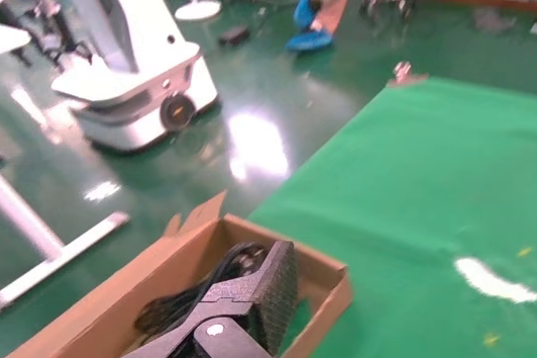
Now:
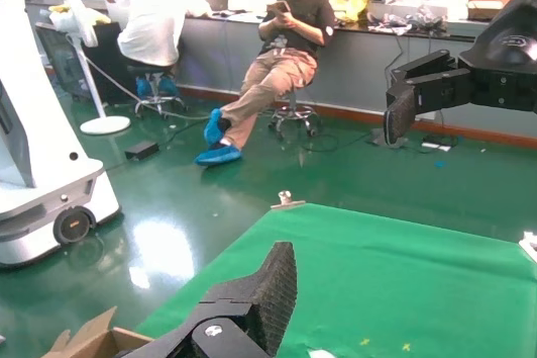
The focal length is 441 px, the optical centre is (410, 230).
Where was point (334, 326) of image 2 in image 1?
[482, 229]
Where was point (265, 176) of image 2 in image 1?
[358, 64]
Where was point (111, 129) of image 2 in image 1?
[203, 16]
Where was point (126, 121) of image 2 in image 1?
[217, 7]
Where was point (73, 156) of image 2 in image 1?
[170, 39]
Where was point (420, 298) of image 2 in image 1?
out of view
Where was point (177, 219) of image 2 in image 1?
[271, 110]
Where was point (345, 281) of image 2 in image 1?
[489, 175]
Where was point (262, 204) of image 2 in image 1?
[356, 95]
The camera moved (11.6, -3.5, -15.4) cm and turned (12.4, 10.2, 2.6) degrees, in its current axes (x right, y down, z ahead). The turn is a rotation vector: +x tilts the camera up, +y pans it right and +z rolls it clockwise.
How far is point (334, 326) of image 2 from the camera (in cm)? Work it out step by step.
Same point in image 1: (482, 229)
Lens distortion: small
Corrected for the turn = (482, 229) rotated by (-12.4, -10.2, -2.6) degrees = (405, 324)
Parallax in x = 405 − 334 = 71 px
Pixels from centre = 405 − 410 = -5 px
Depth = (focal length × move right − pixels from centre × move ahead) ÷ parallax = (441 × 11.6 − (-5) × (-15.4)) ÷ 71 = (5115.6 − 77) ÷ 71 = 5038.6 ÷ 71 = 71.0 cm
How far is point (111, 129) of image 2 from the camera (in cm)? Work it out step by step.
Same point in image 1: (203, 16)
Lens distortion: small
Corrected for the turn = (203, 16) rotated by (-12.4, -10.2, -2.6) degrees = (111, 120)
Parallax in y = 120 − 129 = -9 px, too small to triangulate
Depth by eye ≈ 306.7 cm
